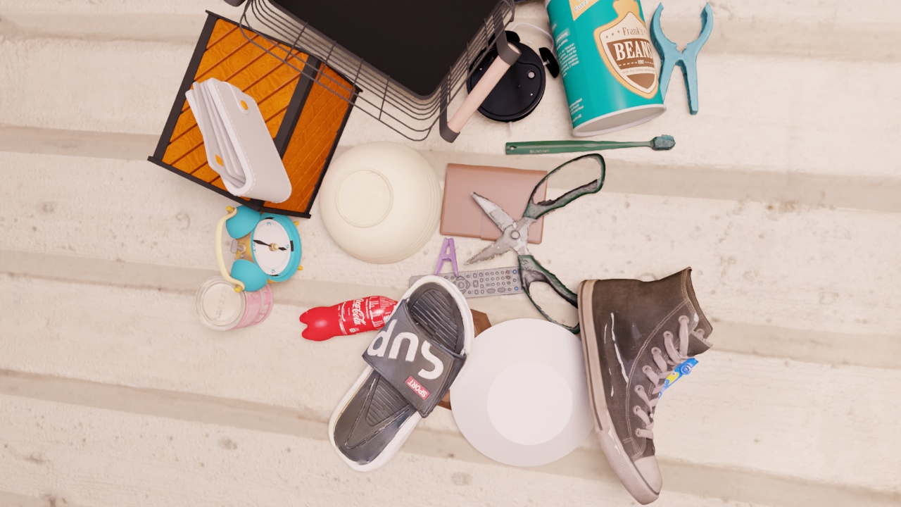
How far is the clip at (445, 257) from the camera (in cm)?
76.2
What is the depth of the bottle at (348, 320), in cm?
77.4
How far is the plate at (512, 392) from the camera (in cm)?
72.2
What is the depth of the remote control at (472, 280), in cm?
76.3
